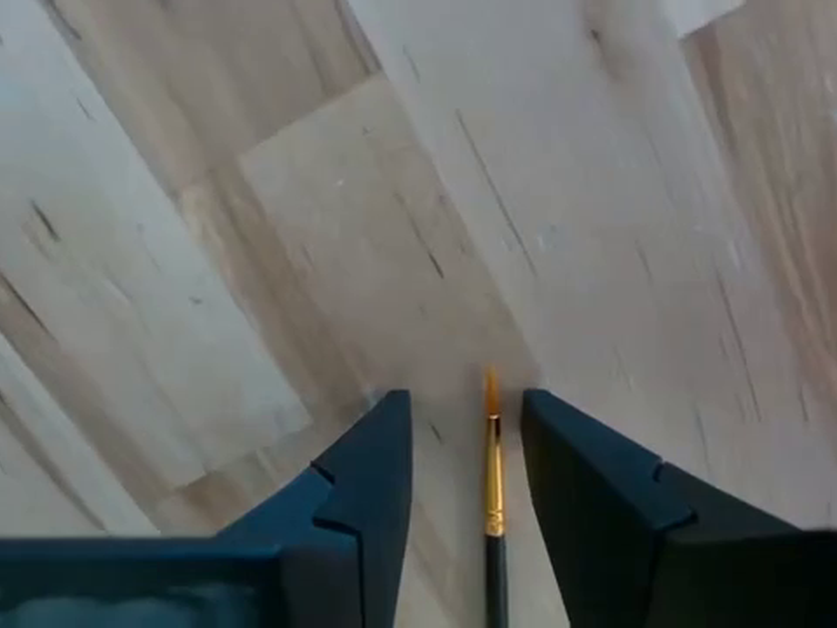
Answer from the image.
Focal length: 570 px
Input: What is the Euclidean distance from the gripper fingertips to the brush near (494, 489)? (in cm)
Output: 1.9 cm
